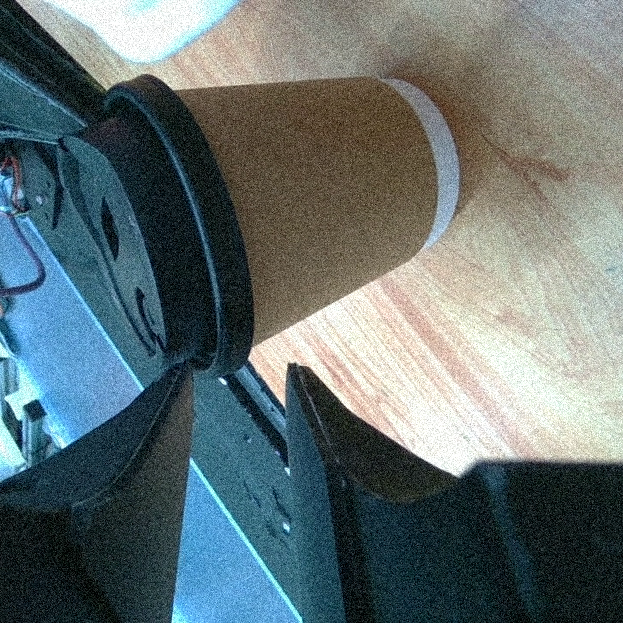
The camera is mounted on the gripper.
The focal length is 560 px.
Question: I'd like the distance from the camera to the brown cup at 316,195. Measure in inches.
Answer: 5.6 in.

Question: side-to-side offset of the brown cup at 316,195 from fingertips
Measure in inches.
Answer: Right by 0.8 in.

